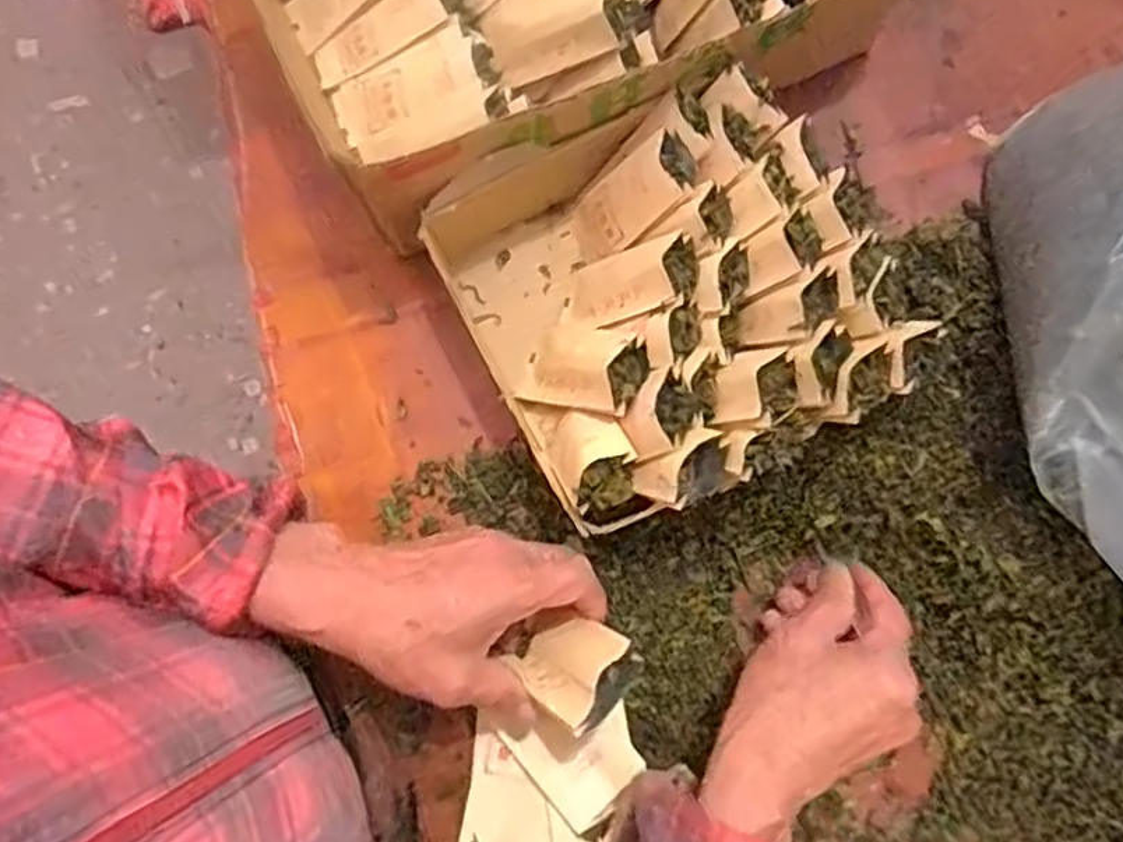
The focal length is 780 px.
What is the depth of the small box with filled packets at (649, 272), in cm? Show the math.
Endpoints: (496, 385), (869, 192)
True span ~ 26.2 cm
Apparent span = sqrt((869 - 496)**2 + (385 - 192)**2) = 420 px
Depth = focal length * true span / apparent span = 780 * 26.2 / 420 = 48.7 cm
